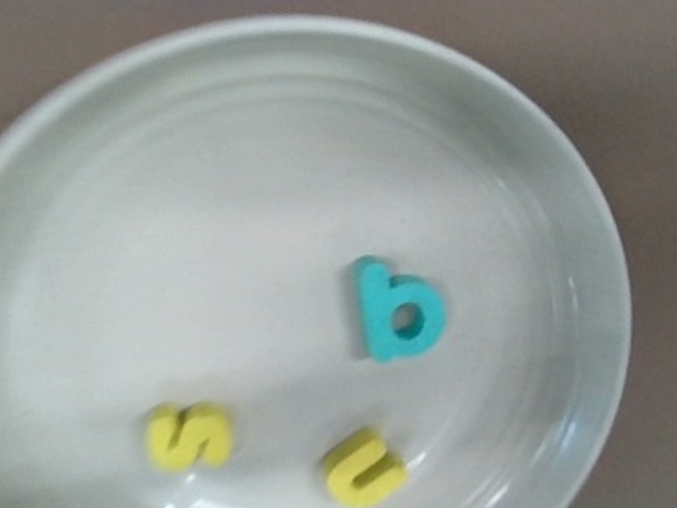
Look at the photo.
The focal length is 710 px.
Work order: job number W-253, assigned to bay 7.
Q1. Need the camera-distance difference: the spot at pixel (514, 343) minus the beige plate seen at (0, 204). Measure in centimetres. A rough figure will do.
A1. Approx. 5 cm.

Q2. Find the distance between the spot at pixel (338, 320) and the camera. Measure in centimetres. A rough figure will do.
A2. Approx. 22 cm.

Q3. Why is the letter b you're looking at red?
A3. It's not red; it's turquoise.

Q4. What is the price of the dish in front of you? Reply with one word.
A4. Unknown

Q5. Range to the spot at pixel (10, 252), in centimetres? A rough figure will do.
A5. Approx. 18 cm.

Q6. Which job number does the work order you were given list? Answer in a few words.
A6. Job number W-253

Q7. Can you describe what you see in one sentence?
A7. A pale, round dish with a raised rim sits on a brownish surface and holds three toy letters, one turquoise and two yellow.

